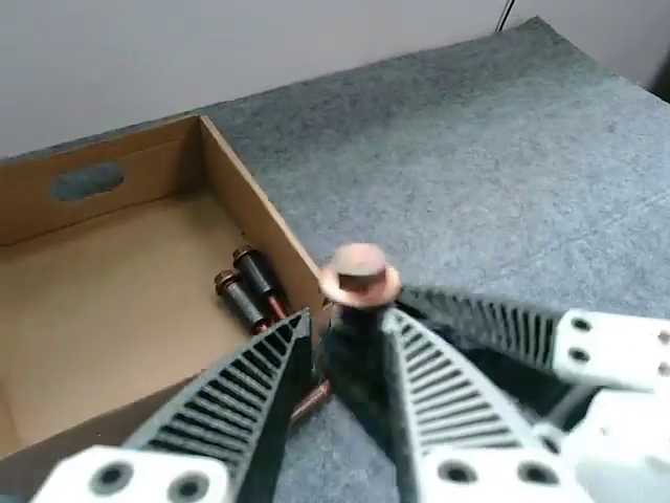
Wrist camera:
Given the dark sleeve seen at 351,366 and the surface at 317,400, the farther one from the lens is the surface at 317,400.
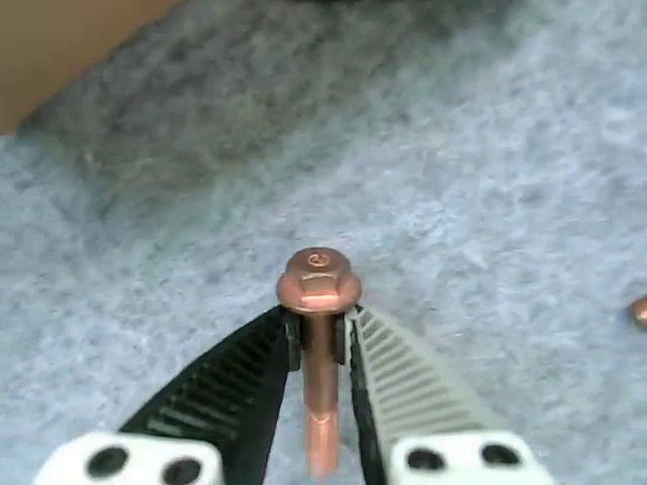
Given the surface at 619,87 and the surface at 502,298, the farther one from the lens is the surface at 502,298.
